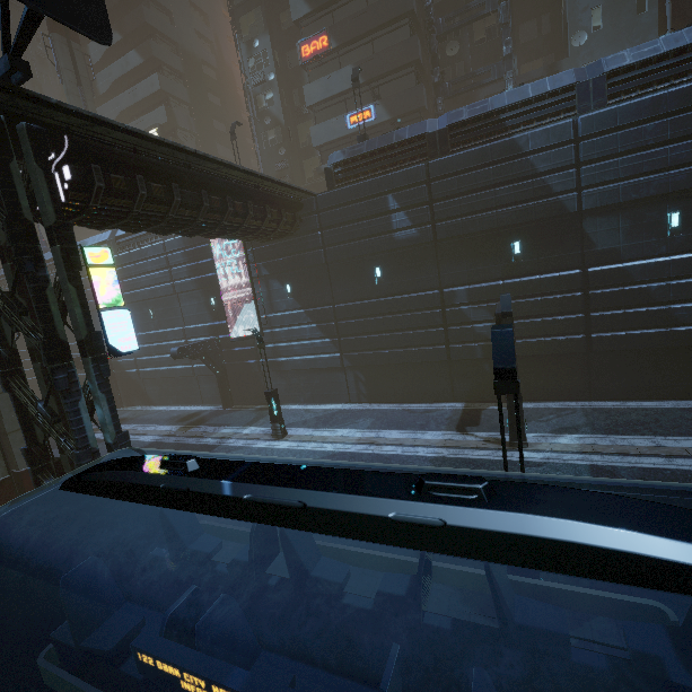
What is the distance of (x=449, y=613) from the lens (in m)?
7.34

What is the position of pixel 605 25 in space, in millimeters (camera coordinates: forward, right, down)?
(22945, 16242, -20058)

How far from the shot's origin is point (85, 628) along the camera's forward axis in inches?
147

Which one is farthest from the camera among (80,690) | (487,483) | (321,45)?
(321,45)

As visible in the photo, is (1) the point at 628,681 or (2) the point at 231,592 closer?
(1) the point at 628,681

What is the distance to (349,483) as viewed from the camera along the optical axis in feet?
9.48

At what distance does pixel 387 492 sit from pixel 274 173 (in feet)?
114

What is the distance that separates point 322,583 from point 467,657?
154cm

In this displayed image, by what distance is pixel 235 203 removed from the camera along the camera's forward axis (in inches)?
598

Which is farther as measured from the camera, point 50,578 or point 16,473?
point 16,473

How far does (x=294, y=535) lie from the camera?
4075 mm

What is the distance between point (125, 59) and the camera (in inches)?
1454

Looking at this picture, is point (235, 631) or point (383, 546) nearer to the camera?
point (235, 631)

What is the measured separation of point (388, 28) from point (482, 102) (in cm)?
1462

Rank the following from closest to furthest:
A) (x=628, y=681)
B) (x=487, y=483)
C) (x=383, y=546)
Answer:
(x=487, y=483) → (x=628, y=681) → (x=383, y=546)

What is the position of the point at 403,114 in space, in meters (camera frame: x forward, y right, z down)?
(25.91, 4.10, -16.50)

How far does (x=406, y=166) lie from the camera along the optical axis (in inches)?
701

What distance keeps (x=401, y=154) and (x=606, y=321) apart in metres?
12.1

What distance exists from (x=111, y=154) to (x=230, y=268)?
12.7 m

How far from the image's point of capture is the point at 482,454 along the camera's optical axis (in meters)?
13.4

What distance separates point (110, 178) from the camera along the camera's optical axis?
10.4 metres

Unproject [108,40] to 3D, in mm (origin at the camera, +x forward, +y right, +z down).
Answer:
(8130, -5365, -6918)

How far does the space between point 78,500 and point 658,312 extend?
63.6 feet
